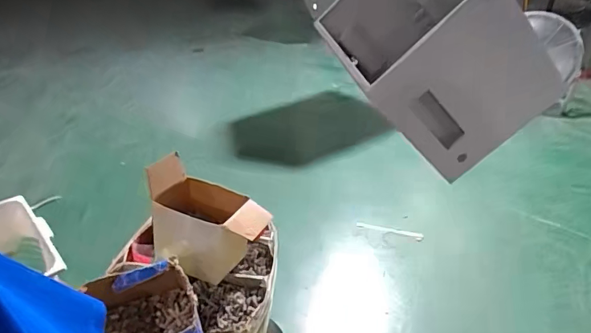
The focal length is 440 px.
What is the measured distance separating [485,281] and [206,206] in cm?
101.9

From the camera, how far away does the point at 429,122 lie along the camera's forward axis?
844 mm

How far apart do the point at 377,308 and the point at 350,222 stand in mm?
391

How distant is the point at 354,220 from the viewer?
1.67 meters

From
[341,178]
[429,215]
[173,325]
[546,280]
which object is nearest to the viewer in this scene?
[173,325]

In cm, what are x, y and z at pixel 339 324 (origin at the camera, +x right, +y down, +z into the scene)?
(13.8, 49.3, 137.1)

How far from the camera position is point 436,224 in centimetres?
160.2

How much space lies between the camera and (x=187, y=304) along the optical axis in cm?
64.3

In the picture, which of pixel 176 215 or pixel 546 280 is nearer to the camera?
pixel 176 215

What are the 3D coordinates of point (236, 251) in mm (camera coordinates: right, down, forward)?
(-94, 135, 703)

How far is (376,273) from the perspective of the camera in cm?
143.3

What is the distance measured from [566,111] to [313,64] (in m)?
1.37

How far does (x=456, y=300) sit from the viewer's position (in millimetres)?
1357

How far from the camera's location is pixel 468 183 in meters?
1.69

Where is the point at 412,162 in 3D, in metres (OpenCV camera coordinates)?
(0.475, -0.017, 1.774)

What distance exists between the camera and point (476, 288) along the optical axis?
1.38 metres

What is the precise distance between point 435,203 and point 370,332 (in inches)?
22.08

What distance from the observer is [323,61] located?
100.44 inches

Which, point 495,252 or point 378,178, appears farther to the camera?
point 378,178

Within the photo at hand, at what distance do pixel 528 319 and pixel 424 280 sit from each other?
31.0 centimetres

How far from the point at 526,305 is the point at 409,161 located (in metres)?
0.68

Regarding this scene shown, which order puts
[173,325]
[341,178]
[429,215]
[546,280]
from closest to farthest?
[173,325], [546,280], [429,215], [341,178]
